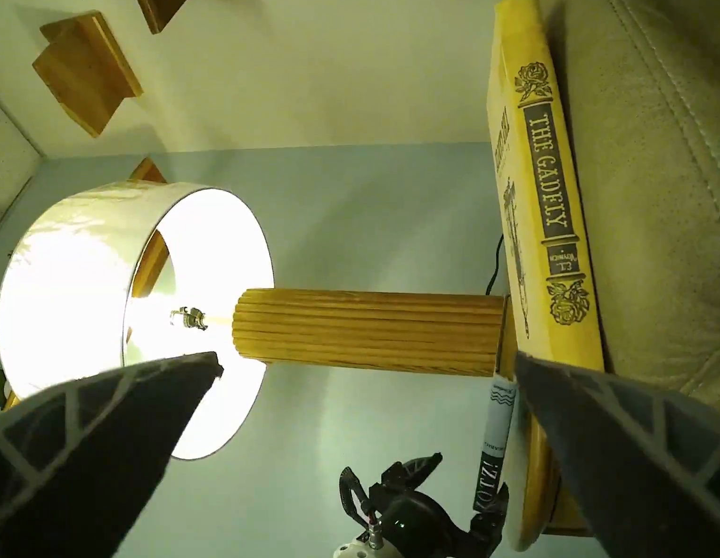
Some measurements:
1. Let me check the distance from the yellow book at (547,197) to the surface at (468,160).
123.2 centimeters
2. Distance of the yellow book at (547,197) from the lens?
21.0 centimeters
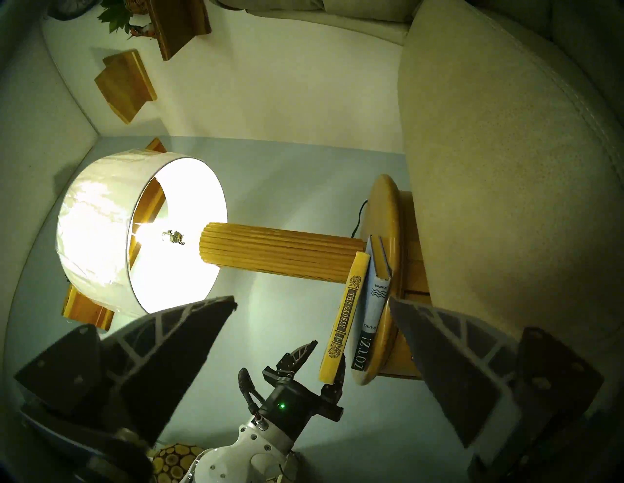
3. Let me check the distance from the slightly raised yellow book at (344,313) to the surface at (94,129).
212.2 centimeters
4. Distance of the slightly raised yellow book at (344,313) from the lens?
37.4 centimeters
